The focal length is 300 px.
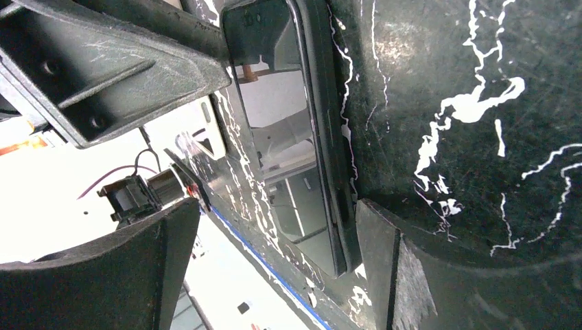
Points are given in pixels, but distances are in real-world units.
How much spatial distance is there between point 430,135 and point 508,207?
3.2 cm

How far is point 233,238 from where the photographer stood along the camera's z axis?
483mm

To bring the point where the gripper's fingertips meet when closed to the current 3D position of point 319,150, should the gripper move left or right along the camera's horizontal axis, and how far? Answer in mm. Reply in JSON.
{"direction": "right", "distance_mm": 21}

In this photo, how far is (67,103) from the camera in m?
0.14

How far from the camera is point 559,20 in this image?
0.06 m

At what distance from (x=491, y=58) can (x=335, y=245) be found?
114 mm

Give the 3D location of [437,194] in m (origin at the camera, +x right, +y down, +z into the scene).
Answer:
(0.055, 0.010, 0.111)

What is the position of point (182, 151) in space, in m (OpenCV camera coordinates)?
(-0.182, -0.027, 0.494)

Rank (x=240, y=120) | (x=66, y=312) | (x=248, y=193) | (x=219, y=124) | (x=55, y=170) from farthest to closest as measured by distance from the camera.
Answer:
(x=55, y=170), (x=248, y=193), (x=219, y=124), (x=240, y=120), (x=66, y=312)

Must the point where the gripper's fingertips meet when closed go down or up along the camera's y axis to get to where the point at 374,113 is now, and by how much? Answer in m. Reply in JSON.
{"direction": "up", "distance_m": 0.039}

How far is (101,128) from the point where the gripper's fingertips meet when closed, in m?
0.10

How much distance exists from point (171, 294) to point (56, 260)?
52 mm

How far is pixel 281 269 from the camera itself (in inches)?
13.89

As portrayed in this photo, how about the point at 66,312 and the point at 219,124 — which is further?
the point at 219,124

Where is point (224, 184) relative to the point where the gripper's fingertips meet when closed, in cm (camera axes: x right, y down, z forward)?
(-7.5, 0.3, 21.8)

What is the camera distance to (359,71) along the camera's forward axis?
11.3 cm

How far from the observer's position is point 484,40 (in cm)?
7.6

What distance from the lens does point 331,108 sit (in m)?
0.13

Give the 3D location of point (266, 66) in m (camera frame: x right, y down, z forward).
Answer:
(-0.012, -0.049, 0.143)

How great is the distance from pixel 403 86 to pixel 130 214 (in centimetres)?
50.4

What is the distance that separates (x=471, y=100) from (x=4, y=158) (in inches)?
34.14

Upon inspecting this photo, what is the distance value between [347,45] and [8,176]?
0.84 m

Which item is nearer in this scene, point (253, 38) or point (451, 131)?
point (451, 131)

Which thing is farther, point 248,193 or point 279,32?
point 248,193

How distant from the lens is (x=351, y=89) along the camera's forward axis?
0.395ft

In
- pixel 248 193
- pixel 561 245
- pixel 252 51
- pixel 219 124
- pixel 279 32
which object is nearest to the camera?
pixel 561 245

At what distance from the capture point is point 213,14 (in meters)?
0.18
